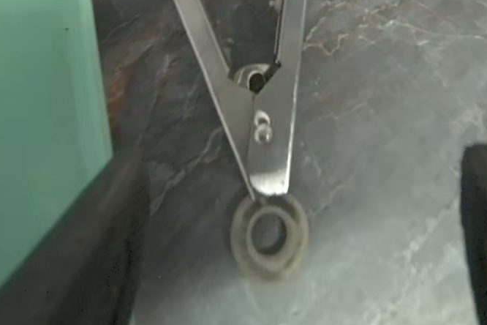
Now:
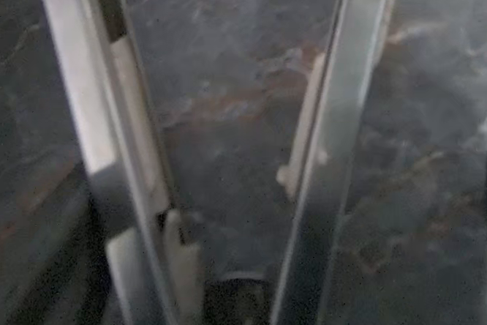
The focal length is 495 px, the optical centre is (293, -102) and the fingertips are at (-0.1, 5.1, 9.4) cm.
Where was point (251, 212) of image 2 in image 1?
[258, 32]
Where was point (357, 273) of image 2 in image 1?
[323, 55]
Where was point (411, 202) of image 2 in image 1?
[347, 16]
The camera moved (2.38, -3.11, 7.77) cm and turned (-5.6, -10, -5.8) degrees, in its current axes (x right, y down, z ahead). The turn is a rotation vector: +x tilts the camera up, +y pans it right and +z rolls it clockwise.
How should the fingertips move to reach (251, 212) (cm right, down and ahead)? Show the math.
Match in image 1: (258, 32)
Lens distortion: small
Without the rotation = (258, 32) rotated by (5.6, 10, 5.8) degrees = (334, -18)
Disparity in y = -18 - 212 = -230 px
Pixels from centre = -18 - (-102) = 84 px
Depth = (focal length * move down - pixels from centre * move ahead) / disparity = (495 * (-3.11) - 84 * 7.77) / (-230) = (-1539.45 - 652.68) / (-230) = -2192.13 / (-230) = 9.5 cm
Right of the camera ≈ -0.8 cm
Down from the camera ≈ 5.7 cm
Offset = (right, down, depth) - fingertips = (-0.8, 5.7, 9.5) - (-0.1, 5.1, 9.4) = (-0.7, 0.6, 0.1) cm
Between the fingers? yes
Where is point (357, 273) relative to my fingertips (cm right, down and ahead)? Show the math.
Match in image 1: (323, 55)
Lens distortion: small
Without the rotation = (323, 55) rotated by (5.6, 10, 5.8) degrees = (396, 13)
Disparity in y = 13 - 273 = -260 px
Pixels from centre = 13 - (-102) = 115 px
Depth = (focal length * move down - pixels from centre * move ahead) / disparity = (495 * (-3.11) - 115 * 7.77) / (-260) = (-1539.45 - 893.55) / (-260) = -2433 / (-260) = 9.4 cm
Right of the camera ≈ 1.2 cm
Down from the camera ≈ 6.6 cm
Offset = (right, down, depth) - fingertips = (1.2, 6.6, 9.4) - (-0.1, 5.1, 9.4) = (1.3, 1.5, 0.0) cm
Between the fingers? maybe
